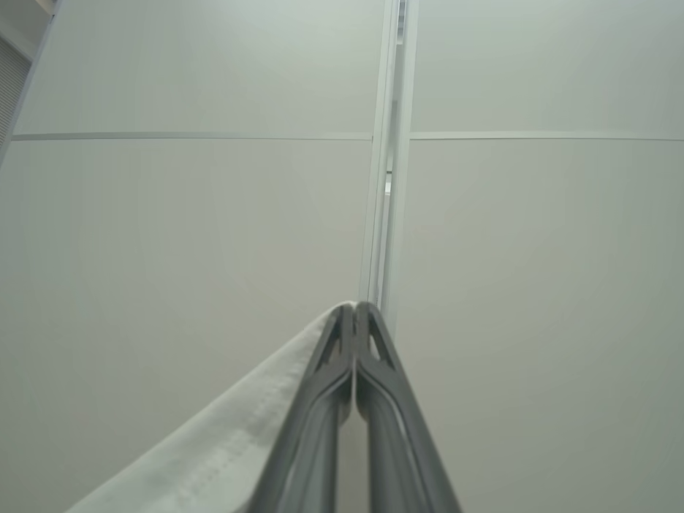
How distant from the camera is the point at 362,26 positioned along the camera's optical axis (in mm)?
632

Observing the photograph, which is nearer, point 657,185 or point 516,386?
point 516,386

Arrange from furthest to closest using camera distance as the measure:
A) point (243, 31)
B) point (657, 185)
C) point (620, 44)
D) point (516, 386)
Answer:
point (243, 31) > point (620, 44) > point (657, 185) > point (516, 386)

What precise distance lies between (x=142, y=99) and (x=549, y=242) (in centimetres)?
65.9

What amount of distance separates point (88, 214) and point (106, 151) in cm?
10.7

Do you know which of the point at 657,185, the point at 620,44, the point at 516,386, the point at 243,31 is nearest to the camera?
the point at 516,386

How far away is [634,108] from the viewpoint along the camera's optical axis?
20.54 inches

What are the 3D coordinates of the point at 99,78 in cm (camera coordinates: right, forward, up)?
(-39.2, 60.1, 28.7)

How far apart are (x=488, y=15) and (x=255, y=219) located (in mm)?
508

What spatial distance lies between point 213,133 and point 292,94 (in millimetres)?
141

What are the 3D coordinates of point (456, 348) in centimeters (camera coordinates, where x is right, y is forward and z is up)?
(15.0, 46.4, -12.2)

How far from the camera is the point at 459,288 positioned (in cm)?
48.5

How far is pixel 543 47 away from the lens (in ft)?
1.86

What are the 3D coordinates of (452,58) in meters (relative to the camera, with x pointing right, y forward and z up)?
(0.177, 0.591, 0.315)

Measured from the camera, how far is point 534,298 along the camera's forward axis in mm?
463

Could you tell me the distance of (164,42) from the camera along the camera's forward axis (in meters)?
0.65

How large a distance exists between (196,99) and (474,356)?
0.58 metres

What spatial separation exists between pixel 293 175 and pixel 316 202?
53 mm

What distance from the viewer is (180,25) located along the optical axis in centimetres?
66.4

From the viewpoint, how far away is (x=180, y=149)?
59.0 centimetres

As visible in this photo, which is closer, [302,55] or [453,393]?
[453,393]

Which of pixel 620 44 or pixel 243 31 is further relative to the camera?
pixel 243 31

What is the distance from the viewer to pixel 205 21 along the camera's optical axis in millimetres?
663
